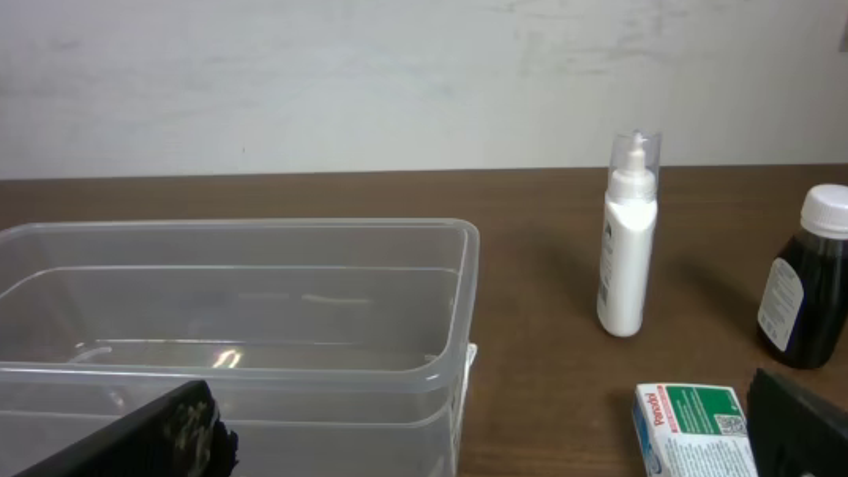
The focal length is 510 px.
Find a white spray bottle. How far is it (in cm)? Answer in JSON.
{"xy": [629, 236], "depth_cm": 31.0}
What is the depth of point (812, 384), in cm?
30.5
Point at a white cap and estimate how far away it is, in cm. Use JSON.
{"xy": [836, 212], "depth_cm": 27.5}
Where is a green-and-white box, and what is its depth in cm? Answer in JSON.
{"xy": [700, 441], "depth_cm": 24.3}
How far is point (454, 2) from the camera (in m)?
0.554
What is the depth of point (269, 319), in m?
0.356
